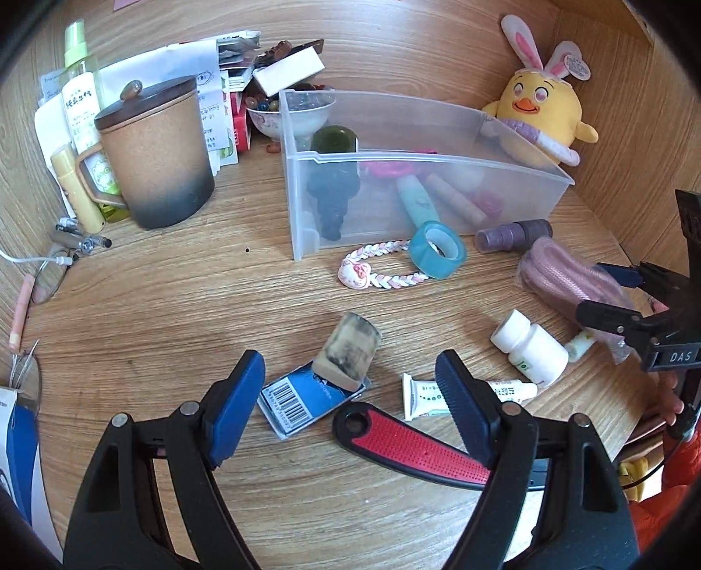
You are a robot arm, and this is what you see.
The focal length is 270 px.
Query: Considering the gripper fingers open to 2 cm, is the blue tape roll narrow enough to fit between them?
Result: no
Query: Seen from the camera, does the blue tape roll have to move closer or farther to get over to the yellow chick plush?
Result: farther
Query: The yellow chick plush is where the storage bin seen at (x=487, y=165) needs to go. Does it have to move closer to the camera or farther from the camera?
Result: farther
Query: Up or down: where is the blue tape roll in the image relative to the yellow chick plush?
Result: down
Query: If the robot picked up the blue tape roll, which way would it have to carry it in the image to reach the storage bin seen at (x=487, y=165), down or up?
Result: up
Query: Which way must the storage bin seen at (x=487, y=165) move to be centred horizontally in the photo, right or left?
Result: left
